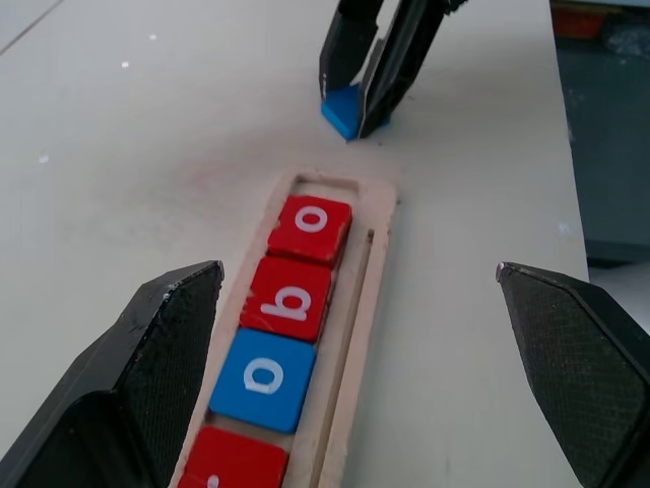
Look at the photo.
Comparing the spot at (297,283) with the spot at (249,416), the object at greater depth is the spot at (297,283).
The distance from the spot at (373,348) to the spot at (249,416) is 2.0 inches.
Seen from the camera, the spot at (336,366) lies at a depth of 5.8 inches.
